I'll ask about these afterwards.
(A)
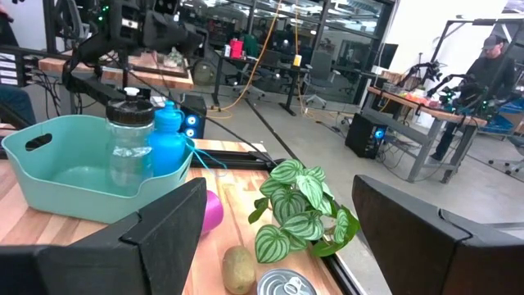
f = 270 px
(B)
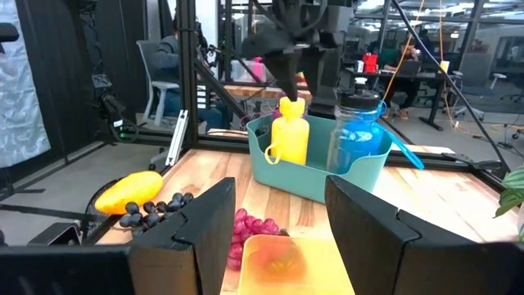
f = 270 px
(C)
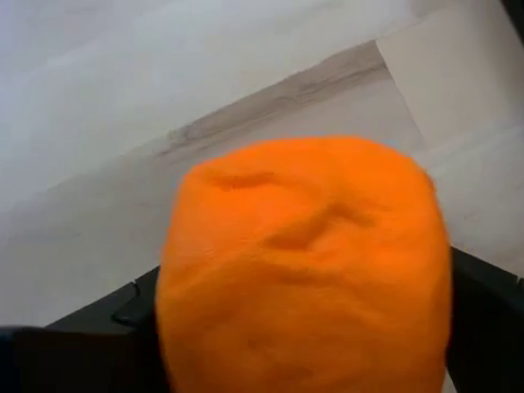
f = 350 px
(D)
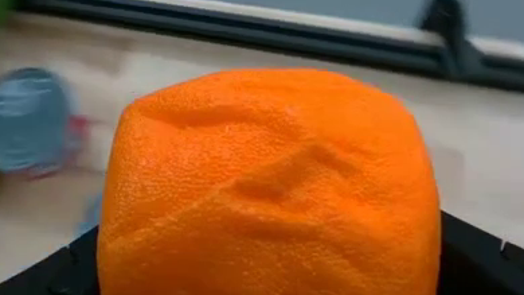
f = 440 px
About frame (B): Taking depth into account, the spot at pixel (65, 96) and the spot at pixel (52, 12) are 0.69 meters apart.
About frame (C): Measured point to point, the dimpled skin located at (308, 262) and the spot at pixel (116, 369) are 0.03 meters apart.
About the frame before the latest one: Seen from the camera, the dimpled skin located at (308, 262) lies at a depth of 0.07 meters.
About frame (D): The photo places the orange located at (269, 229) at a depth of 0.07 meters.
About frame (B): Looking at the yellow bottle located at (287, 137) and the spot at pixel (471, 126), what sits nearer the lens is the yellow bottle located at (287, 137).
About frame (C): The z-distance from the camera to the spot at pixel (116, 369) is 0.05 meters.
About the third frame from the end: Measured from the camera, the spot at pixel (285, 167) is 0.51 meters away.
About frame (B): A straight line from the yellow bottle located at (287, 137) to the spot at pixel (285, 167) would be 0.06 meters long.
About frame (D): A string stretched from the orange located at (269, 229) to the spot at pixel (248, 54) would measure 0.31 meters.
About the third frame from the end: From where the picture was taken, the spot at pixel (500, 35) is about 3.96 meters away.
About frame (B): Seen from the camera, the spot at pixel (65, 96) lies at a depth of 2.40 meters.
